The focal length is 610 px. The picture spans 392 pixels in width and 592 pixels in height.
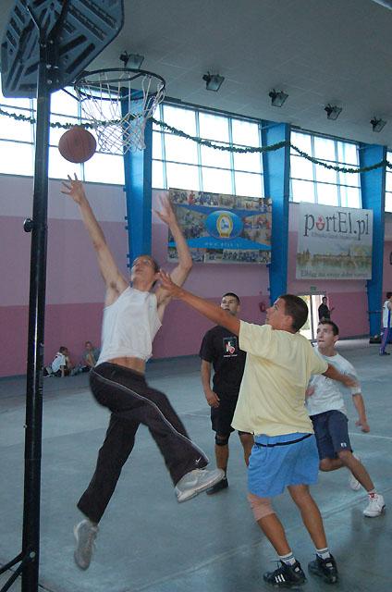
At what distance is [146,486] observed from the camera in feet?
18.0

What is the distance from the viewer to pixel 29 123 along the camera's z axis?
14.0m

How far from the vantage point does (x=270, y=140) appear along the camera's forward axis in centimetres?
1856

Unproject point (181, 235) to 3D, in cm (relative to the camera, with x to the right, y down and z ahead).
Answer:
(-9, -38, 384)

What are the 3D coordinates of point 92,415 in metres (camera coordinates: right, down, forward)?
(-1.51, 1.75, 8.88)

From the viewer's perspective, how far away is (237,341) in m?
5.50

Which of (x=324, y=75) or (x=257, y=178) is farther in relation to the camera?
(x=257, y=178)

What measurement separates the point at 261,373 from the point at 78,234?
39.4 ft

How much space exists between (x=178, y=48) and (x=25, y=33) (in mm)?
9920

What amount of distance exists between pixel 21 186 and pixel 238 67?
5694 millimetres

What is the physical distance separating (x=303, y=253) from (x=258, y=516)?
16.1m

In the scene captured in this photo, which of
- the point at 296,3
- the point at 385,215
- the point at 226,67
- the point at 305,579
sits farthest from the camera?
the point at 385,215

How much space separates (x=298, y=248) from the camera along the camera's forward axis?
62.2 ft

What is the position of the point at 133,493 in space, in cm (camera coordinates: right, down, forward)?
(-54, 172, 529)

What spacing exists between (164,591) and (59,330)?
11743mm

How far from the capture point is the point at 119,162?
15766 millimetres

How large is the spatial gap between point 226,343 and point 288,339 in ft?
6.27

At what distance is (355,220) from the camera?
20.2m

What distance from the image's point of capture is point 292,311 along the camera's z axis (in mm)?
3602

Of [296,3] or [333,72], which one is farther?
[333,72]

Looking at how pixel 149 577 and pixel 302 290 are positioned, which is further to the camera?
pixel 302 290

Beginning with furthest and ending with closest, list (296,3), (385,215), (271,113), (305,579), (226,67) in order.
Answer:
(385,215)
(271,113)
(226,67)
(296,3)
(305,579)

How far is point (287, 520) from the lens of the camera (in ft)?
14.8
